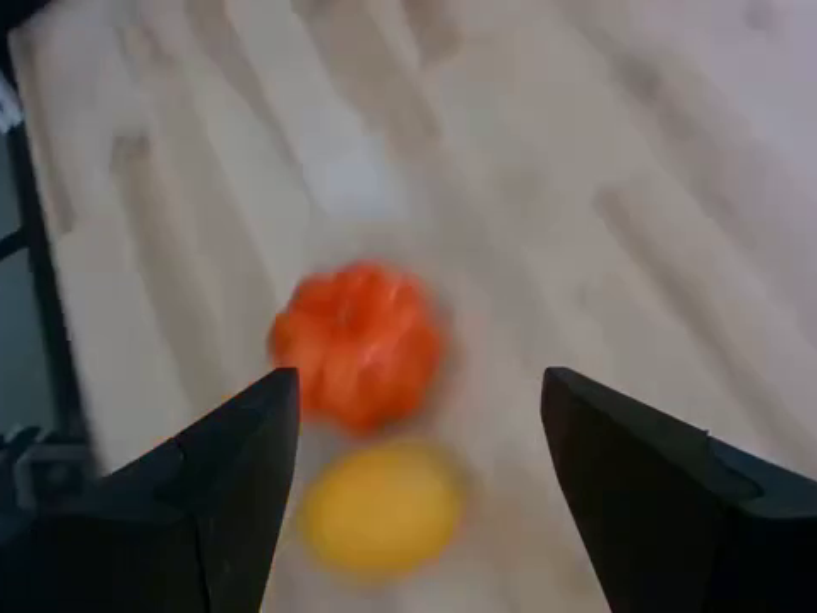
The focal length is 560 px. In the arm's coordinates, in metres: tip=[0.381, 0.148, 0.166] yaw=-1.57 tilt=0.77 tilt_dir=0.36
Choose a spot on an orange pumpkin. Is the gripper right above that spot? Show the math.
Orange pumpkin: pixel (356, 334)
Going straight down, the gripper lands at: (524, 459)
Offset right in the image: about -0.060 m
Offset up in the image: about 0.049 m
Image right, in the arm's axes = (cos(yaw), sin(yaw)) = (cos(-1.57), sin(-1.57)) = (0.001, -1.000)
Image up, in the arm's axes = (-sin(yaw), cos(yaw)) = (1.000, 0.001)
Move = offset right * image right + offset up * image up = -0.060 * (0.001, -1.000) + 0.049 * (1.000, 0.001) = (0.049, 0.060) m
Goal = tip + move = (0.381, 0.148) + (0.049, 0.060) = (0.430, 0.208) m
Distance to move = sqrt(0.049^2 + 0.060^2) = 0.077 m
Lined up (within 0.02 m)? 0.077 >= 0.02, so no
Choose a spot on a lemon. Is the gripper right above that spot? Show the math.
Lemon: pixel (382, 504)
Going straight down, the gripper lands at: (524, 459)
Offset right in the image: about -0.051 m
Offset up in the image: about -0.020 m
Image right, in the arm's axes = (cos(yaw), sin(yaw)) = (cos(-1.57), sin(-1.57)) = (0.001, -1.000)
Image up, in the arm's axes = (-sin(yaw), cos(yaw)) = (1.000, 0.001)
Move = offset right * image right + offset up * image up = -0.051 * (0.001, -1.000) + (-0.020) * (1.000, 0.001) = (-0.020, 0.051) m
Goal = tip + move = (0.381, 0.148) + (-0.020, 0.051) = (0.361, 0.199) m
Distance to move = sqrt((-0.020)^2 + 0.051^2) = 0.055 m
Lined up (within 0.02 m)? 0.055 >= 0.02, so no
